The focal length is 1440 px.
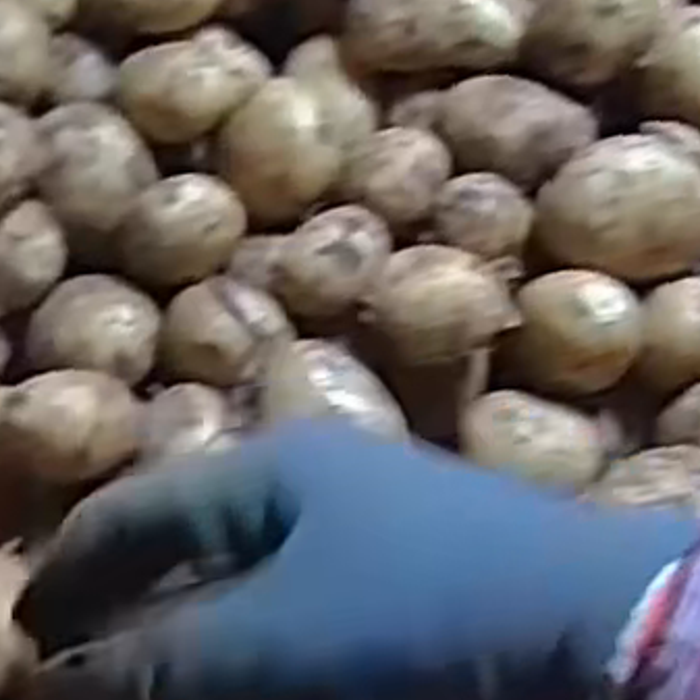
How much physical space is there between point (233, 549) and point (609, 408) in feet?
0.640

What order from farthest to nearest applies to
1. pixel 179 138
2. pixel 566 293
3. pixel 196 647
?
pixel 179 138 → pixel 566 293 → pixel 196 647

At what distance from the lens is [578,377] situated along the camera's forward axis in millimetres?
470

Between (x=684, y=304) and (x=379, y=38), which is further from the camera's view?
(x=379, y=38)

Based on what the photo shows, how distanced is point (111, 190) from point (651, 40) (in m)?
0.191

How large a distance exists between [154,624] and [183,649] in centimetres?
1.1

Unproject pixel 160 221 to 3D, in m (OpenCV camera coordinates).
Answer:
(-0.063, -0.043, 0.480)

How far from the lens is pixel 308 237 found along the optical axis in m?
0.483

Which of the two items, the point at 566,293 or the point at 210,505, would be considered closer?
the point at 210,505

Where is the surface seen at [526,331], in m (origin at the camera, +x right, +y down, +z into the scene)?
(0.057, -0.006, 0.470)

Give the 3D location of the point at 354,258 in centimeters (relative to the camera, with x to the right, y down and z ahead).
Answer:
(0.1, -3.0, 47.8)

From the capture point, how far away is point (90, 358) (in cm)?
48.1

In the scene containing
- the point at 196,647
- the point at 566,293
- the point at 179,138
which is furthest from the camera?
the point at 179,138

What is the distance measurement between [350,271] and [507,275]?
0.052 metres

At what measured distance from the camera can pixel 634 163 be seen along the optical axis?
0.469 m

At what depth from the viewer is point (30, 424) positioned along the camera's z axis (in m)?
0.439

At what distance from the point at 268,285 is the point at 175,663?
0.616 ft

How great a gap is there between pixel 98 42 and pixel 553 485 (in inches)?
8.88

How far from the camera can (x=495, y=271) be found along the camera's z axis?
47.4 cm

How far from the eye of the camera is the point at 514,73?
1.709 ft

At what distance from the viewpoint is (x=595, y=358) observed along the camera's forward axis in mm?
466

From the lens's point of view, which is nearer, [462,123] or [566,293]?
[566,293]

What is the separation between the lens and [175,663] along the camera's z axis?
1.104 ft
